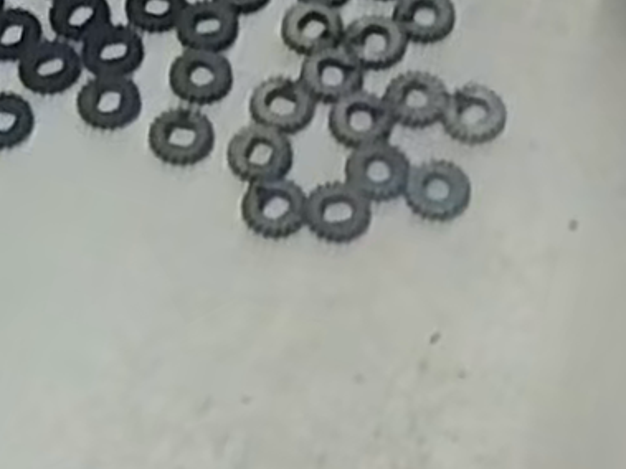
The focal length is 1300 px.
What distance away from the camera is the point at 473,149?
0.22m

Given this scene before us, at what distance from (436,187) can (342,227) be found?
0.056ft

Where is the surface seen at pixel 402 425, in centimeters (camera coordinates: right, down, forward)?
(1.4, 2.9, 19.8)

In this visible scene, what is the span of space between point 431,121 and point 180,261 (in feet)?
0.16

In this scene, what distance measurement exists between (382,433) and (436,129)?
0.05 meters

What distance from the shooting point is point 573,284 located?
20.7 cm

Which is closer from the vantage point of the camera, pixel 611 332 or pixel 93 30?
pixel 611 332

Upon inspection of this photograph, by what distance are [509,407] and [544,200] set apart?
37 mm

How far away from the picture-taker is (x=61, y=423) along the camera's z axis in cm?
19.8

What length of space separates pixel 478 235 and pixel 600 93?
0.03m

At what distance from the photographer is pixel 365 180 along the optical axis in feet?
0.71

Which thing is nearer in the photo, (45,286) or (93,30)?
(45,286)

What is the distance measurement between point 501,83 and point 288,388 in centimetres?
6.5

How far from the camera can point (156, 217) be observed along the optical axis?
21.3cm

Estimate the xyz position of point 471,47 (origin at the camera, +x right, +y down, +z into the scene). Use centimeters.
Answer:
(2.8, -3.3, 22.7)

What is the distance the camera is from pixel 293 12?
23.0cm

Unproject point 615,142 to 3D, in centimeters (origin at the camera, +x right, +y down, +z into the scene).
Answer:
(5.0, -1.5, 21.7)

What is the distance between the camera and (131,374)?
20.2cm

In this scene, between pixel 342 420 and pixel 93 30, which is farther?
pixel 93 30

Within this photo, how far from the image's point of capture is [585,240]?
21.0 centimetres

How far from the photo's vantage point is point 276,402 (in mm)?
200
